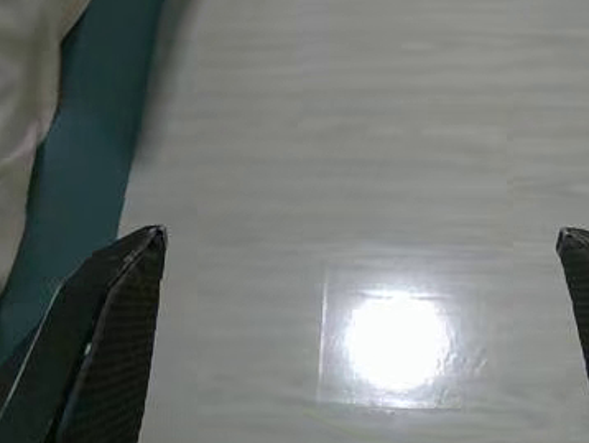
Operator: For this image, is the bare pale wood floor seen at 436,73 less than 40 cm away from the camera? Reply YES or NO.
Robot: NO.
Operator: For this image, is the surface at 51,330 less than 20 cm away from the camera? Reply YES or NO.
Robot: YES.
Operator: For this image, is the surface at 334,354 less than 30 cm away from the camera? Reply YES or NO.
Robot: NO.
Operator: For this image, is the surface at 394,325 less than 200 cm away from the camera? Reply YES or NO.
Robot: YES.
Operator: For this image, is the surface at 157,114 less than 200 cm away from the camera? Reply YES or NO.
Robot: YES.
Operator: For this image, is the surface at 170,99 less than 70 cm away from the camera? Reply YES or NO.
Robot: NO.
